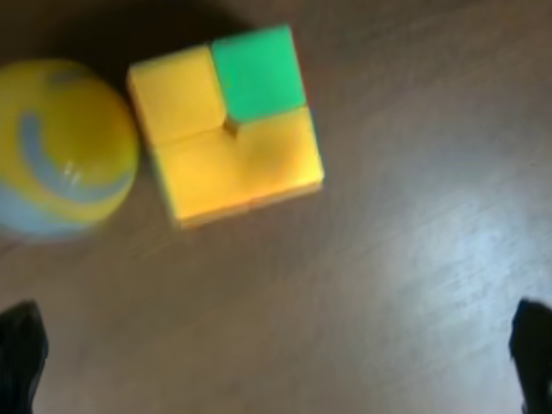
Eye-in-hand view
Operator question: is the cube at (229, 119) to the gripper's left in this view? Write 1 for yes and 0 for no. Answer: 1
How far in front of the tool tip does the cube at (229, 119) sit along the tool axis, ignoring sideways offset? Measure in cm. Answer in a sentence. Answer: Only counting the approach direction, the cube at (229, 119) is forward of the fingertip plane by 5.8 cm.
How far up or down in the gripper frame must the TCP shift to be aligned with the cube at (229, 119)? Measure in cm. Answer in a sentence. Answer: Measured in the wrist cam image, the cube at (229, 119)'s vertical distance from the end effector's aim line is 2.5 cm up.
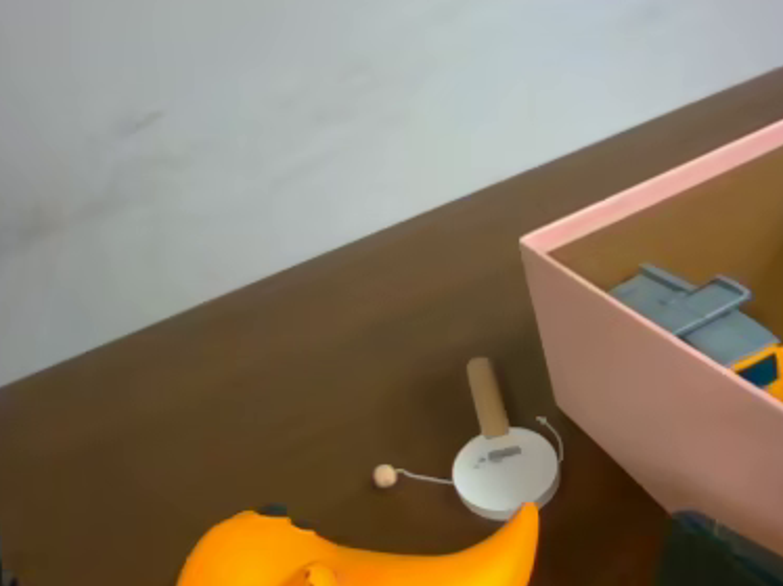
Operator question: is the container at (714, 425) to the gripper's left in this view? Write 1 for yes and 0 for no. Answer: 0
How far in front of the tool tip does the orange toy sit along the tool axis, ignoring sideways offset? Measure in cm. Answer in a sentence. Answer: Only counting the approach direction, the orange toy is forward of the fingertip plane by 9.6 cm.
How far up or down in the gripper frame must the TCP shift to be aligned with the orange toy? Measure in cm. Answer in a sentence. Answer: Measured in the wrist cam image, the orange toy's vertical distance from the end effector's aim line is 11.2 cm down.
